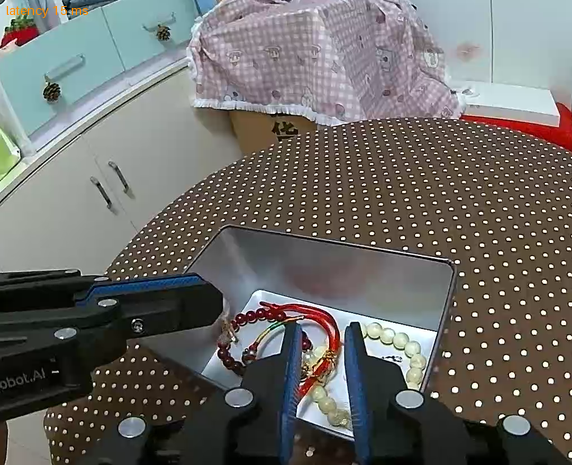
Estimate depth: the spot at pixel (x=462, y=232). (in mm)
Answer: 248
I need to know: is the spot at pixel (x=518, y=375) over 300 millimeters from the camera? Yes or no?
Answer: no
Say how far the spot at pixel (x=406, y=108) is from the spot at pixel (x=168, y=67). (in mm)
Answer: 829
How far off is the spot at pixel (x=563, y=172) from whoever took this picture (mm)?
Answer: 261
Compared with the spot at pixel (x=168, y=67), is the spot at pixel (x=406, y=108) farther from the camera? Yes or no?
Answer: yes
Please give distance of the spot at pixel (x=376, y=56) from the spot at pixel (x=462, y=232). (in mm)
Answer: 981
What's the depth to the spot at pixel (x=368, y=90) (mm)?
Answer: 989
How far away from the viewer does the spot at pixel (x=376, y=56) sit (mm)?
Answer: 1024
